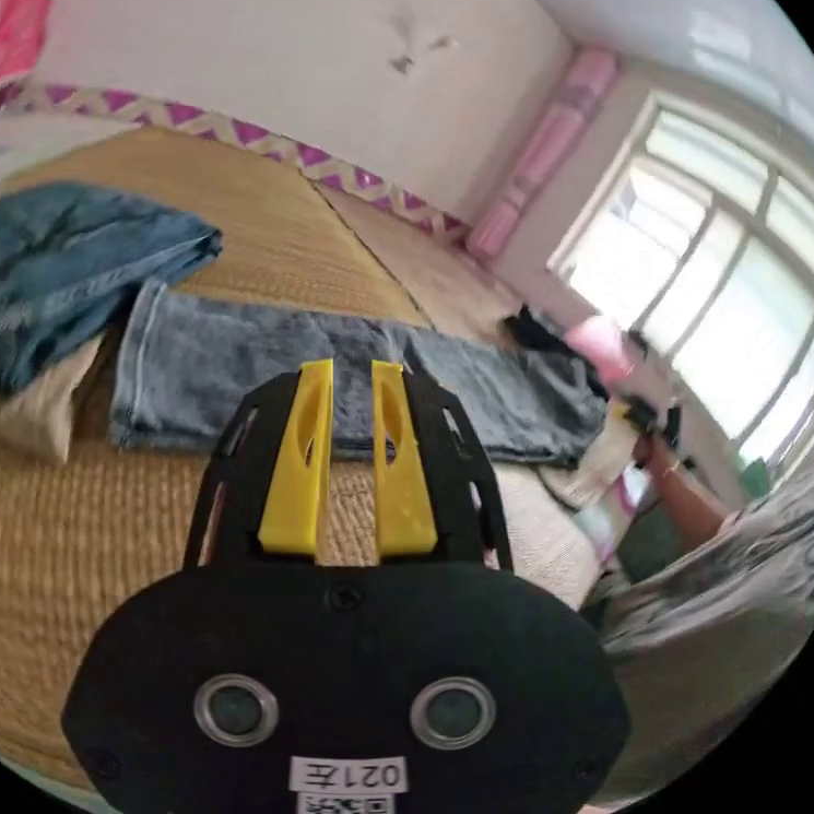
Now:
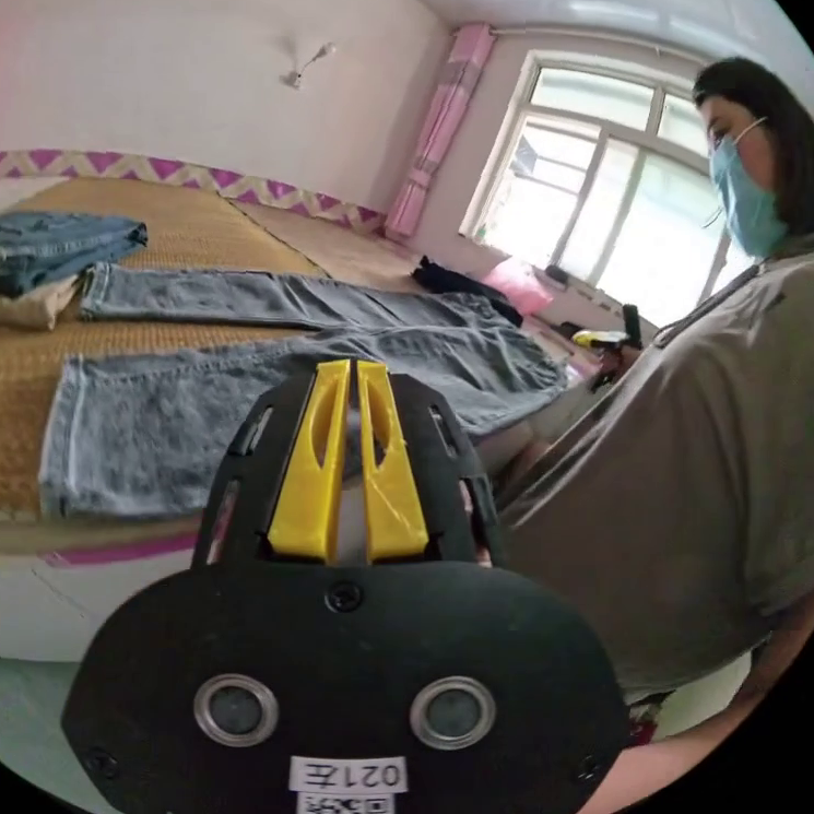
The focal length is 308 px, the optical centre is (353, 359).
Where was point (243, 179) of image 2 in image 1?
[330, 161]
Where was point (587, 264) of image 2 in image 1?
[669, 338]
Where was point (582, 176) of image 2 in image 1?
[687, 240]
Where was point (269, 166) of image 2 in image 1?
[360, 152]
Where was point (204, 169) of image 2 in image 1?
[290, 142]
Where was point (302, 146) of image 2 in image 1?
[399, 138]
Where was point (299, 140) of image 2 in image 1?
[398, 131]
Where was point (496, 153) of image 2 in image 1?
[601, 191]
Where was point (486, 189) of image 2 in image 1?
[583, 226]
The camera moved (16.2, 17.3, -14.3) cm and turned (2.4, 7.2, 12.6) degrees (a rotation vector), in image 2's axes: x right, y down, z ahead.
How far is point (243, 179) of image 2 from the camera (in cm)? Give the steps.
Same point in image 1: (330, 161)
Lens distortion: too large to triangulate
Depth by eye ≈ 212.1 cm
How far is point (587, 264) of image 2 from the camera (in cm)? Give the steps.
Same point in image 1: (669, 338)
Lens distortion: too large to triangulate
Depth by eye ≈ 188.1 cm
